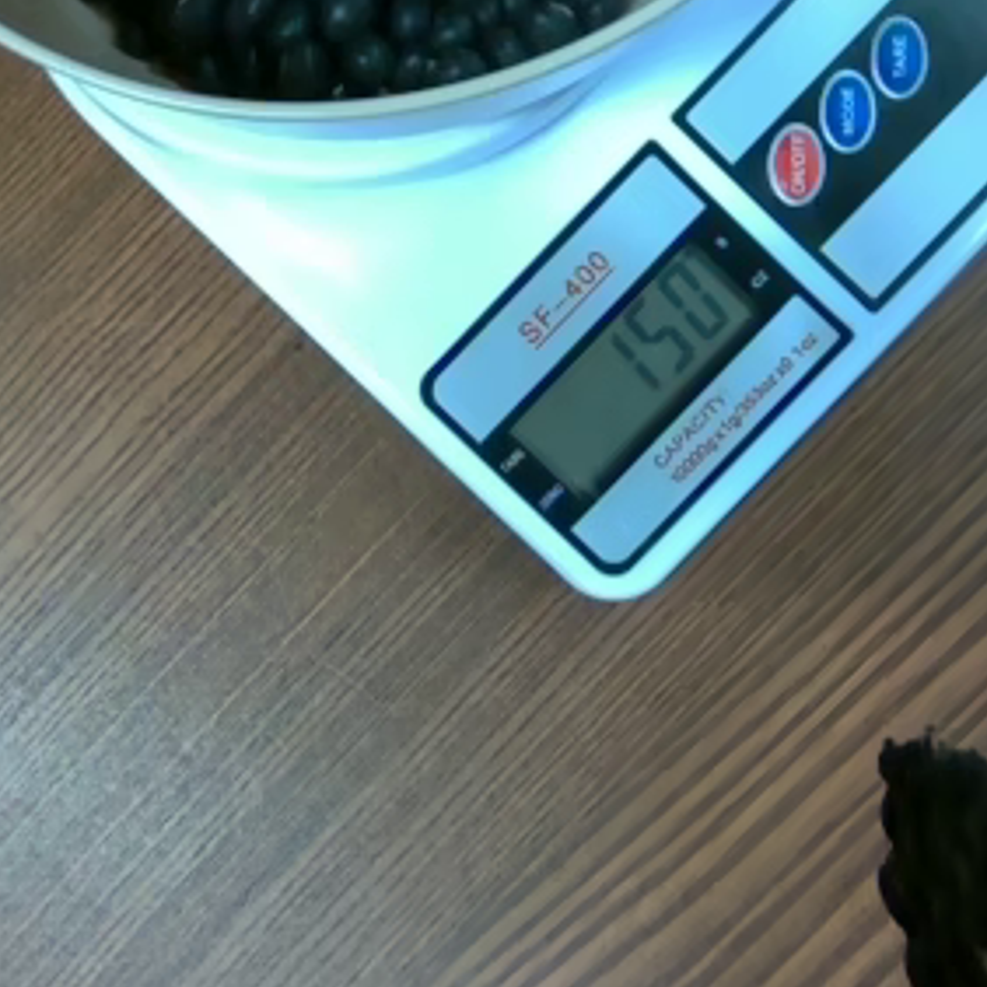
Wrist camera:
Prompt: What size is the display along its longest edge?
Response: 51 mm

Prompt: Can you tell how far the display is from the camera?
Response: 223 mm

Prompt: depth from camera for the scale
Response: 222 mm

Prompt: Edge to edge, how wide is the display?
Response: 21 mm

